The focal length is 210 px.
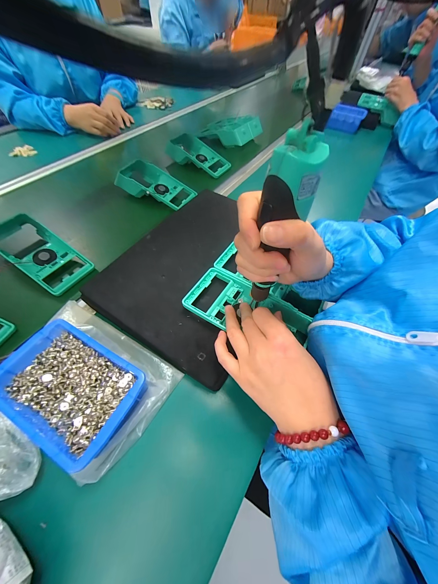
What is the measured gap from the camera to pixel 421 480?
125 millimetres

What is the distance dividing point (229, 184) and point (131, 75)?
2235 mm

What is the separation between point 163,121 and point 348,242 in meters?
0.872

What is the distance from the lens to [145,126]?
2.403ft

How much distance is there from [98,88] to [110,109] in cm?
18.7

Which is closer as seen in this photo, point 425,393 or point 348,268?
point 425,393

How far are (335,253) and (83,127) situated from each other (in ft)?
2.794

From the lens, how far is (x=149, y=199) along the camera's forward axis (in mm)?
488

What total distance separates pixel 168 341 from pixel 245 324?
10.6 cm

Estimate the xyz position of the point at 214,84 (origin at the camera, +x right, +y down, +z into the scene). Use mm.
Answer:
(-32, -1442, 1461)

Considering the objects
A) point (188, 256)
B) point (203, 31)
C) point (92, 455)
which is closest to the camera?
point (92, 455)

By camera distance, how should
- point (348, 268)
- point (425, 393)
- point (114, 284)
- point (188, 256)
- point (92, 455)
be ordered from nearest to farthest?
1. point (425, 393)
2. point (92, 455)
3. point (348, 268)
4. point (114, 284)
5. point (188, 256)

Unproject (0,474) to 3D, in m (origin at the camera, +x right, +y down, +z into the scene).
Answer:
(-0.201, 0.169, 0.194)

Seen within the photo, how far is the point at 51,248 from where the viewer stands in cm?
38.2

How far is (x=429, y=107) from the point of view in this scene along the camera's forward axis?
2.358 feet

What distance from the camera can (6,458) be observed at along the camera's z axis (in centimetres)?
20.5

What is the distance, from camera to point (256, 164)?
2.040 feet

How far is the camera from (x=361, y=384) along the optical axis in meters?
0.176

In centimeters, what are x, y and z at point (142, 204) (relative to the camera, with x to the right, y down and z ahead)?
(-18.2, -20.7, 49.6)

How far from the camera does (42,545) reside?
7.53 inches

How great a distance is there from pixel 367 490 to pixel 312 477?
0.037 meters

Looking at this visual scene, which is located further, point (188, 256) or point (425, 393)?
point (188, 256)

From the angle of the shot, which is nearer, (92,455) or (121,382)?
(92,455)
